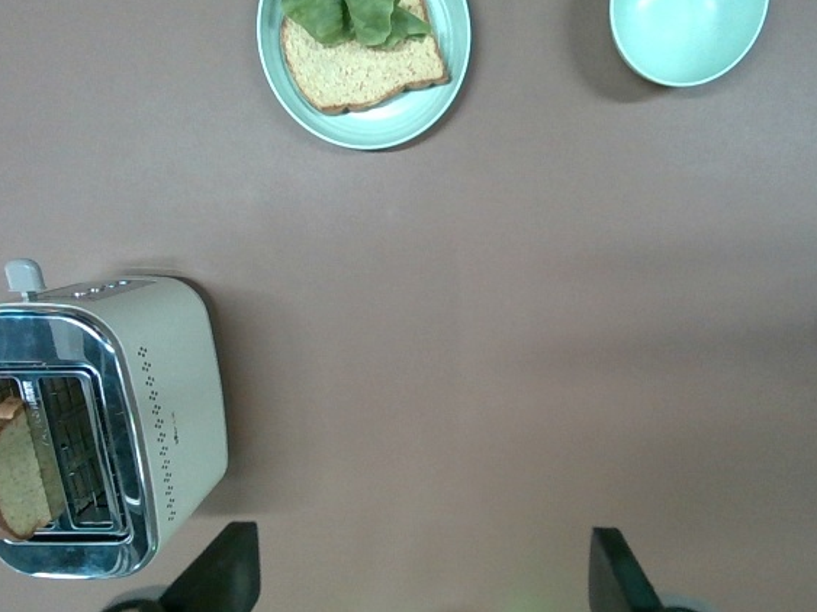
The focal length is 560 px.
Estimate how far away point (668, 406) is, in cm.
63.2
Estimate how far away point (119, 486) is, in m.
0.478
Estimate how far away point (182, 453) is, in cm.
53.3
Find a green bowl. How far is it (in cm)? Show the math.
Location: (679, 38)
Edge pixels: (614, 39), (755, 39)
Span in the image = 755 − 614 = 141 px
Real span ≈ 12.1 cm
Distance = focal length × real span / span in the image = 560 × 12.1 / 141 = 48.1 cm
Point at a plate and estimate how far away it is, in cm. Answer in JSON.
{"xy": [402, 118], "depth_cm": 55.0}
